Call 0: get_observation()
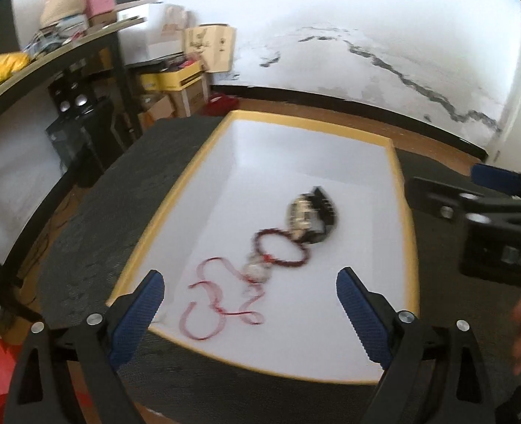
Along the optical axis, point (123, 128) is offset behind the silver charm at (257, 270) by 61.9 cm.
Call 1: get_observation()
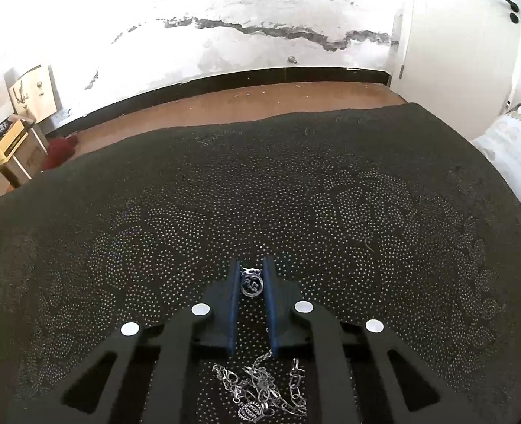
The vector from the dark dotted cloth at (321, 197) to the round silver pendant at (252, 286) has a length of 7.8 cm.
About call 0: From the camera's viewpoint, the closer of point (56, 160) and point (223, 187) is point (223, 187).
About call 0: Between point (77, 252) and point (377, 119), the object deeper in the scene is point (377, 119).
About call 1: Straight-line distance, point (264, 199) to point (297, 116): 11.9 cm.
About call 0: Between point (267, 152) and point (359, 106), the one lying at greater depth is point (359, 106).
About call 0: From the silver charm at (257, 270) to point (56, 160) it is 125.7 cm.
